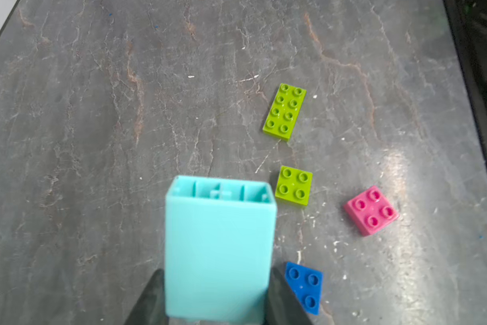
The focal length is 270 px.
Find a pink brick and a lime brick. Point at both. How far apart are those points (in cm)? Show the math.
Pink brick: at (370, 209), depth ≈ 24.8 cm
Lime brick: at (290, 96), depth ≈ 32.0 cm
Gap in the image plane ≈ 11.8 cm
Depth gap = 32.0 − 24.8 = 7.2 cm
Total distance = √(gap in the image plane² + depth gap²) = √(11.8² + 7.2²) = 13.8 cm
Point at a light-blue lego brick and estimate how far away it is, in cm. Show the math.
Pixel: (221, 212)
Opposite edges: (165, 246), (271, 254)
Span in pixels = √((271 − 165)² + (254 − 246)²) = 106 px
Real span ≈ 3.1 cm
Distance from the camera = focal length × real span / span in pixels = 270 × 3.1 / 106 = 7.9 cm
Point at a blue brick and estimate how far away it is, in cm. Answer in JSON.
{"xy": [303, 279], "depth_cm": 23.6}
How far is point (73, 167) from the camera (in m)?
0.349
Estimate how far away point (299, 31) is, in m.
0.369
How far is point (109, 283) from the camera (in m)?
0.283
